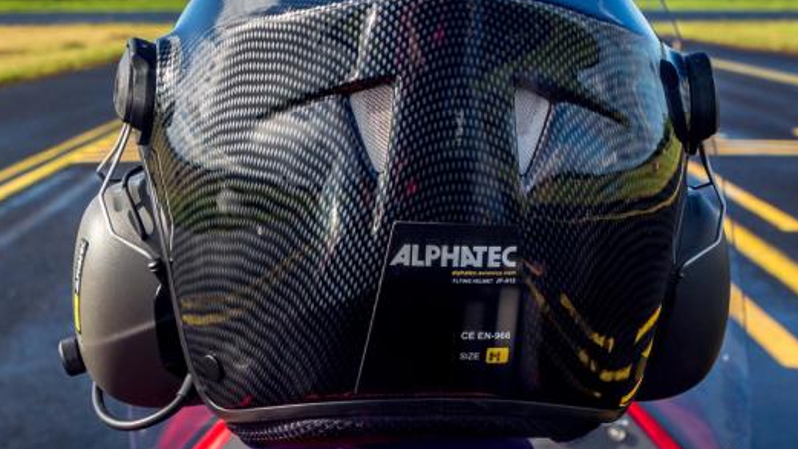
Input: What's the distance from my viewpoint to the headset ear cup at (123, 304)? [centimeters]
Output: 79.5 cm
Input: What's the distance from my viewpoint to the helmet label at (446, 311)? [centimeters]
Output: 67.1 cm
Input: What's the distance from my viewpoint to point (311, 224)? [centimeters]
Output: 67.5 cm
Input: What's the distance from my viewpoint to the carbon fiber helmet at (428, 181)? [centimeters]
Output: 66.4 cm
